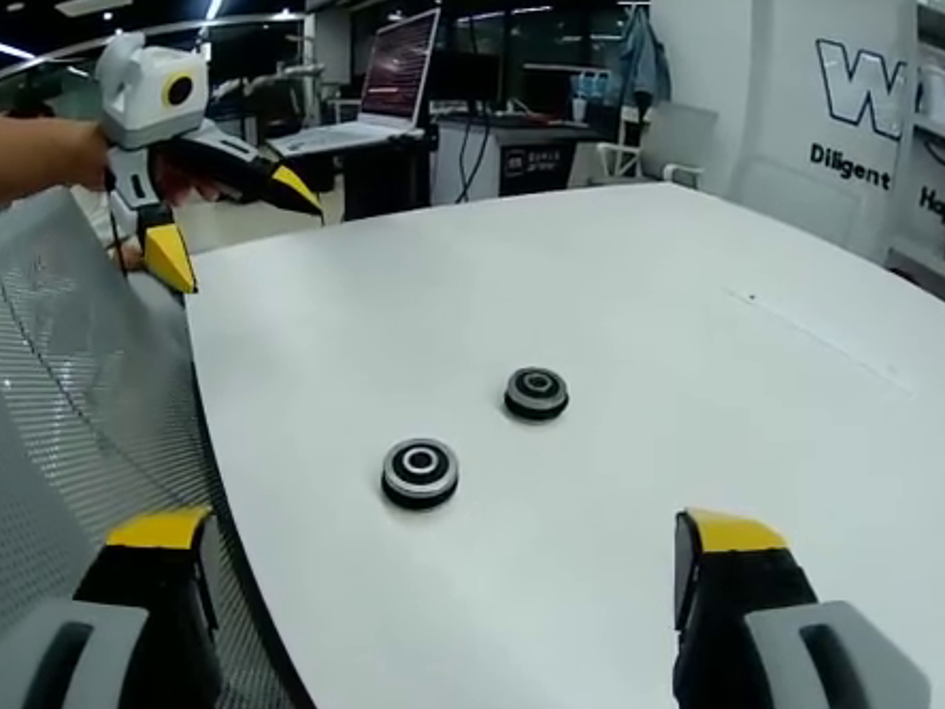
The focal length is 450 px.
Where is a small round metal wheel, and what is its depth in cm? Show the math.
Pixel: (420, 480)
Opposite edges: (384, 474), (456, 474)
Size in the image = 456 − 384 = 72 px
Real size ≈ 3.9 cm
Depth = focal length × real size ÷ size in the image = 450 × 3.9 ÷ 72 = 24.4 cm
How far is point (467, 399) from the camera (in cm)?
31.7
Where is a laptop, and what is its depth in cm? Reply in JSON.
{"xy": [401, 54], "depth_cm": 82.8}
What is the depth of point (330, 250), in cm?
57.1
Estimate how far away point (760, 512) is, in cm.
20.4
